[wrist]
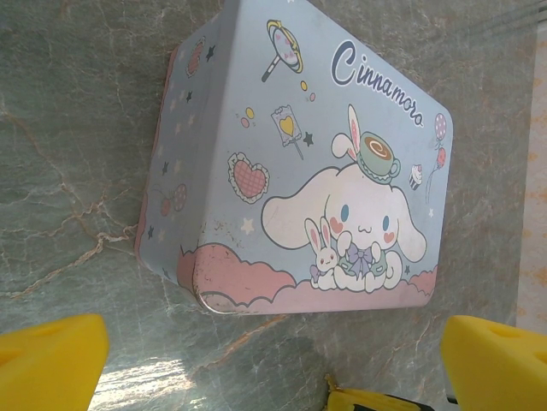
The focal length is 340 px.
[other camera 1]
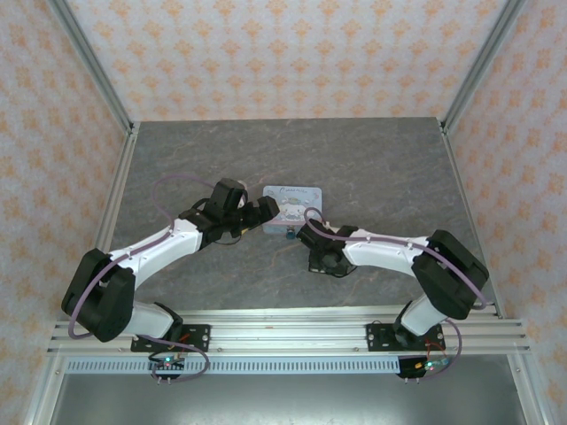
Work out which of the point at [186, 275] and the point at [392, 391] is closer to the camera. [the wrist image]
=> point at [186, 275]
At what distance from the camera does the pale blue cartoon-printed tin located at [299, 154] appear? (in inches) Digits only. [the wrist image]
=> 5.5
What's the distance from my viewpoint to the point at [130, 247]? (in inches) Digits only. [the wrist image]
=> 6.7
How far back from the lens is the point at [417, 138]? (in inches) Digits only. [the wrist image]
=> 7.7
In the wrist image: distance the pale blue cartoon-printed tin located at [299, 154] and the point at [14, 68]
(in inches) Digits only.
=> 4.9
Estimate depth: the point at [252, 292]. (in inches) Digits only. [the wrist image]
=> 5.0
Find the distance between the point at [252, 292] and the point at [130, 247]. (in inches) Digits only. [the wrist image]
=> 3.1
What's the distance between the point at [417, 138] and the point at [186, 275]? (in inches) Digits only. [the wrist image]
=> 6.1
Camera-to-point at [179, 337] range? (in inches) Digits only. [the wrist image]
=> 7.4
